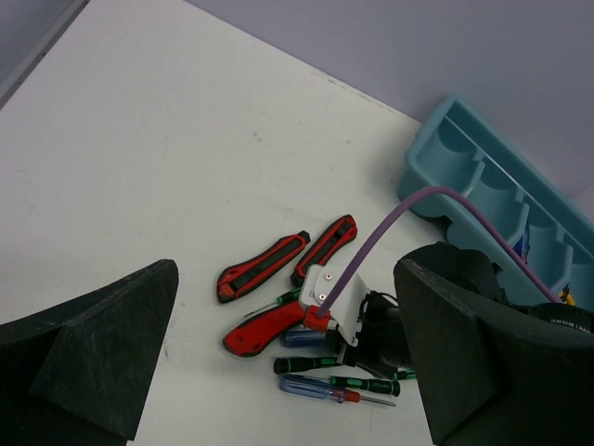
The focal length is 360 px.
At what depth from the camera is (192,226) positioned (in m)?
0.457

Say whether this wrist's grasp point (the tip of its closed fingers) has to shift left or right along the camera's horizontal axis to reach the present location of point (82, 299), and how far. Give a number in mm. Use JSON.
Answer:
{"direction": "left", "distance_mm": 55}

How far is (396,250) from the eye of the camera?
1.954 feet

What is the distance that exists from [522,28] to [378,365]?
2.052ft

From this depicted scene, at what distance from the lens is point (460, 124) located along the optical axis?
75.5 cm

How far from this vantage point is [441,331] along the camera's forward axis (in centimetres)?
10.3

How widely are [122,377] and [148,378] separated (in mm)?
19

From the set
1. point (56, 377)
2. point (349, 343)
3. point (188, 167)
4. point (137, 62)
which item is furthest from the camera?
point (137, 62)

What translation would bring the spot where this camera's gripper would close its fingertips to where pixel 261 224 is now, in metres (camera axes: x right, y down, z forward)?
(-0.047, -0.021, 0.353)

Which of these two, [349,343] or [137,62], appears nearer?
[349,343]

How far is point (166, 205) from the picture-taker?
1.486 ft

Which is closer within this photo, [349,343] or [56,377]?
[56,377]

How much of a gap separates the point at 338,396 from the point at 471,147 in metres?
0.594

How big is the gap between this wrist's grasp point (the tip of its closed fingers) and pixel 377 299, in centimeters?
24.0

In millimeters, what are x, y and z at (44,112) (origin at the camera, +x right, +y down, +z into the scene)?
(-312, -140, 437)

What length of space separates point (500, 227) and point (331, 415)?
48.7 cm

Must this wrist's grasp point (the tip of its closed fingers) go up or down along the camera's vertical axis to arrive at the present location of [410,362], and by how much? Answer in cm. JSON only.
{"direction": "down", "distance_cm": 10.5}

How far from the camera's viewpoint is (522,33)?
625 mm

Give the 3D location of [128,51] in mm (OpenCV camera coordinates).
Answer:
(-255, -263, 535)

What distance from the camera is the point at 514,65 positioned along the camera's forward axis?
0.673 meters

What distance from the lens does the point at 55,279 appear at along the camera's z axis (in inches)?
14.38

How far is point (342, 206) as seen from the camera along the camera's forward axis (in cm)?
58.6

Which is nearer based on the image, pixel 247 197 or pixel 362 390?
pixel 362 390

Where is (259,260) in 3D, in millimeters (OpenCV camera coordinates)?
(-50, 41, 456)

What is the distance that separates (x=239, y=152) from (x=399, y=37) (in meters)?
0.375

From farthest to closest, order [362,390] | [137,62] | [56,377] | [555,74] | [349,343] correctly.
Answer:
[555,74] → [137,62] → [362,390] → [349,343] → [56,377]

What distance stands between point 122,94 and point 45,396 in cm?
51.5
